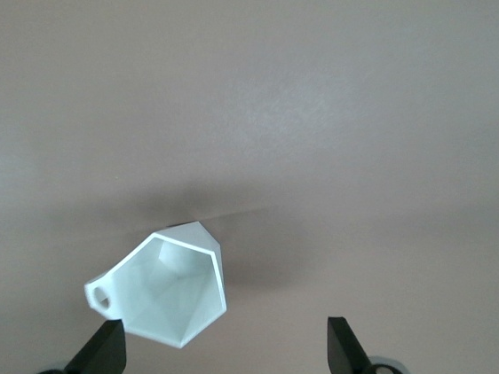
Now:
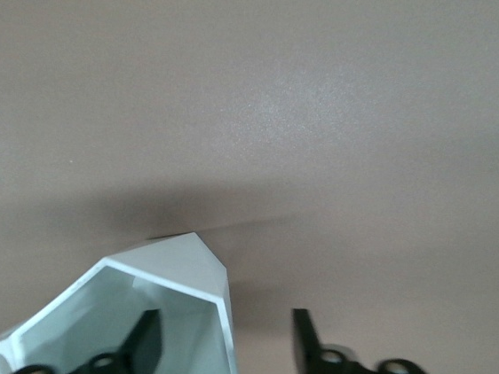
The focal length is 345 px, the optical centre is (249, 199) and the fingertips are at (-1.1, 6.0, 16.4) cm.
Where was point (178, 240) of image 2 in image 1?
[188, 225]
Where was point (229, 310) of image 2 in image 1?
[220, 268]
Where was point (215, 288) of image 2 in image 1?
[211, 251]
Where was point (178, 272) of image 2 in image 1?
[193, 241]
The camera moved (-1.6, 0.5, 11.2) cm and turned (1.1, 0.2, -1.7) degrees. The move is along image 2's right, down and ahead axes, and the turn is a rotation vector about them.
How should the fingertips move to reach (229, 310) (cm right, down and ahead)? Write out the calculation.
In image 1: (220, 268)
Lens distortion: small
Corrected for the turn = (220, 268) rotated by (-1.1, -0.2, 1.7) degrees = (217, 274)
Shift in y = 274 − 310 = -36 px
Pixels from centre = 274 − 199 = 75 px
Depth = (focal length × move down − pixels from centre × move ahead) / shift = (345 × 0.5 − 75 × 11.2) / (-36) = (172.5 − 840) / (-36) = -667.5 / (-36) = 18.5 cm
Right of the camera = (x − centre x) × depth / focal length = (229 − 249) × 18.5 / 345 = -1.1 cm
Down from the camera = (y − centre y) × depth / focal length = (310 − 199) × 18.5 / 345 = 6.0 cm
From the fingertips = (right, down, depth) − fingertips = (-1.1, 6.0, 18.5) − (-1.1, 6.0, 16.4) = (0.0, 0.0, 2.1) cm
Between the fingers? no
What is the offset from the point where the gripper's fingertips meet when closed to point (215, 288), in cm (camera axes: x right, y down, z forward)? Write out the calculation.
In image 1: (211, 251)
Lens distortion: small
Corrected for the turn = (211, 251) rotated by (-1.1, -0.2, 1.7) degrees = (208, 257)
Shift in y = 257 − 288 = -31 px
Pixels from centre = 257 − 199 = 58 px
Depth = (focal length × move down − pixels from centre × move ahead) / shift = (345 × 0.5 − 58 × 11.2) / (-31) = (172.5 − 649.6) / (-31) = -477.1 / (-31) = 15.4 cm
Right of the camera = (x − centre x) × depth / focal length = (215 − 249) × 15.4 / 345 = -1.5 cm
Down from the camera = (y − centre y) × depth / focal length = (288 − 199) × 15.4 / 345 = 4.0 cm
From the fingertips = (right, down, depth) − fingertips = (-1.5, 4.0, 15.4) − (-1.1, 6.0, 16.4) = (-0.4, -2.0, -1.0) cm
Between the fingers? no
